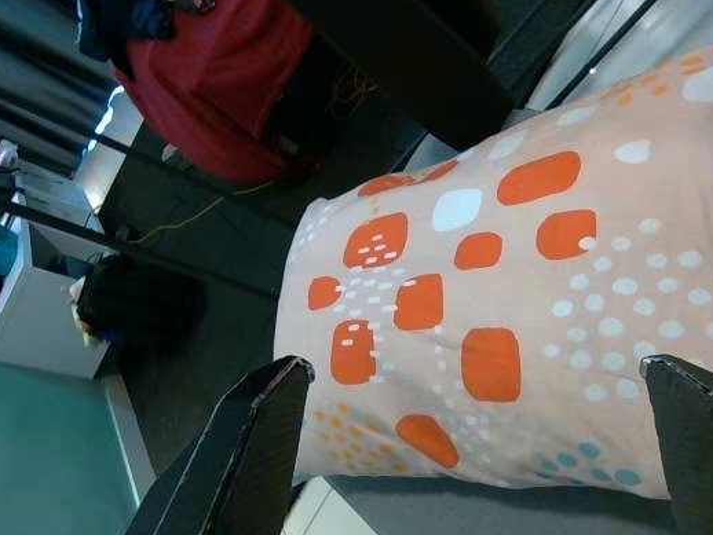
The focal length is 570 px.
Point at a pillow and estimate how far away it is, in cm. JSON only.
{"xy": [545, 304], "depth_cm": 45.7}
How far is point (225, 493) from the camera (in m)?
0.073
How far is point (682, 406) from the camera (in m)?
0.099
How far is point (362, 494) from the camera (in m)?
0.753
